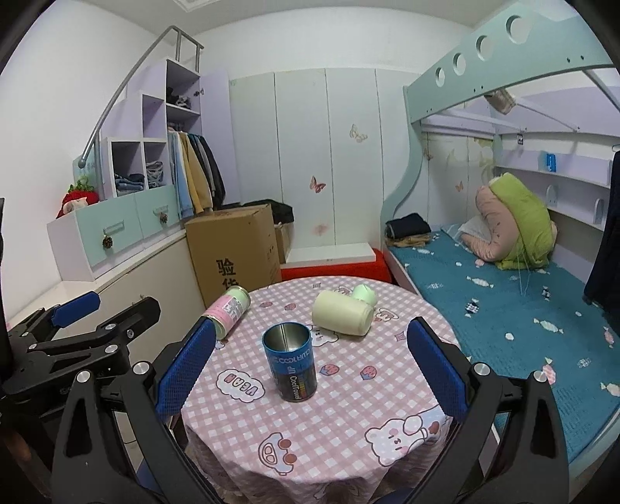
pixel (482, 253) observed depth - 1.260 meters
nearest to cam (pixel (150, 356)|pixel (502, 244)) - pixel (150, 356)
pixel (453, 278) camera depth - 1.135 meters
viewer distance to pixel (338, 311) - 0.437 meters
distance camera to pixel (330, 425) - 0.266 meters
Euclidean pixel (397, 240)–pixel (502, 244) - 0.756 meters
